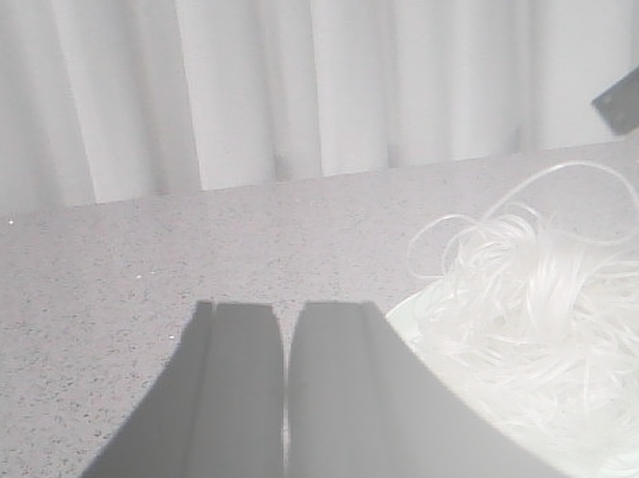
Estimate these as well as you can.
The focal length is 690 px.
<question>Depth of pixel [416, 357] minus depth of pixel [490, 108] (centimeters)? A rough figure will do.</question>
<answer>Looks like -63 cm.</answer>
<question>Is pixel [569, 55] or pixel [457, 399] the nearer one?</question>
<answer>The closer one is pixel [457, 399].</answer>
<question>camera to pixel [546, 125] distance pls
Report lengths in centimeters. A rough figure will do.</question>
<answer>Pixel [546, 125] sits about 74 cm away.</answer>
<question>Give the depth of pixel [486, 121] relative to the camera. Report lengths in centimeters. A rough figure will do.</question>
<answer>Around 73 cm.</answer>
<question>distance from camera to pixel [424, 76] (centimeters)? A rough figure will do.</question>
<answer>It's 72 cm away.</answer>
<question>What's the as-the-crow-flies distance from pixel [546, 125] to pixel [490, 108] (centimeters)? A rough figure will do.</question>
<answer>I get 7 cm.</answer>
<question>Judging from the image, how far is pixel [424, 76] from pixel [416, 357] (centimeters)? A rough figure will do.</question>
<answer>About 66 cm, straight-line.</answer>
